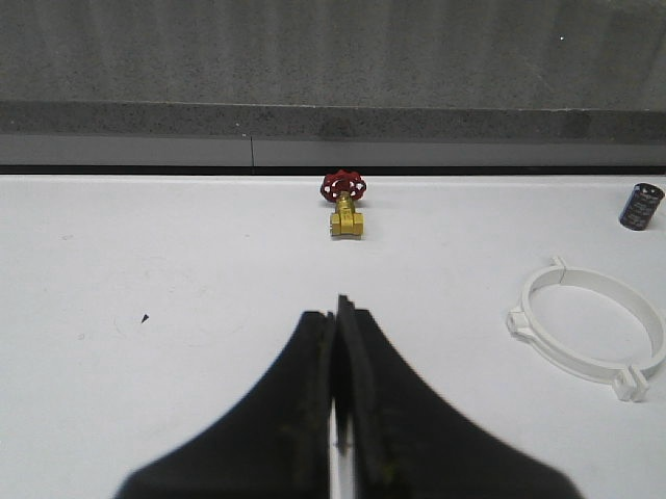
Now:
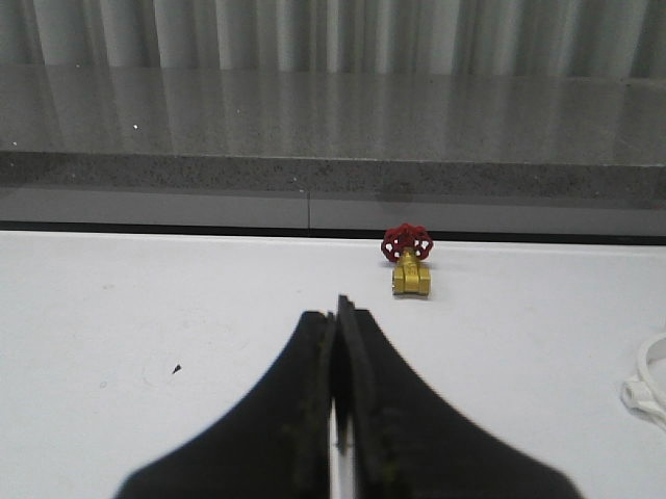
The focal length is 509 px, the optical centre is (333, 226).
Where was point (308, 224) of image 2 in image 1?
[251, 162]
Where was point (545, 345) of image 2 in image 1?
[454, 279]
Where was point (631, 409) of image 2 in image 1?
[512, 332]
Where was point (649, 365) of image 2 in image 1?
[532, 294]
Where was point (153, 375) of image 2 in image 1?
[124, 325]
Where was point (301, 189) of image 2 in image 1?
[243, 134]
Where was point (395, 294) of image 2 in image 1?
[333, 236]
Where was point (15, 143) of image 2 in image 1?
out of view
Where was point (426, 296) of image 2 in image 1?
[359, 236]
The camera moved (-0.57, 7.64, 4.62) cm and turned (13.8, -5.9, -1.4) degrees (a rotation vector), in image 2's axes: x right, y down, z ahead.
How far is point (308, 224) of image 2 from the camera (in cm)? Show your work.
Same point in image 1: (251, 162)
Lens distortion: small
Corrected for the turn = (251, 162) rotated by (-13.8, 5.9, 1.4) degrees = (304, 284)
Disparity in y = 284 - 224 = 60 px
Pixels from centre = 284 - 226 = 58 px
Depth = (focal length · move down - pixels from centre · move ahead) / disparity = (509 · 7.64 - 58 · 4.62) / 60 = (3888.76 - 267.96) / 60 = 3620.8 / 60 = 60.3 cm
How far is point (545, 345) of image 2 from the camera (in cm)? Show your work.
Same point in image 1: (454, 279)
Lens distortion: small
Corrected for the turn = (454, 279) rotated by (-13.8, 5.9, 1.4) degrees = (517, 417)
Disparity in y = 417 - 345 = 72 px
Pixels from centre = 417 - 226 = 191 px
Depth = (focal length · move down - pixels from centre · move ahead) / disparity = (509 · 7.64 - 191 · 4.62) / 72 = (3888.76 - 882.42) / 72 = 3006.34 / 72 = 41.8 cm
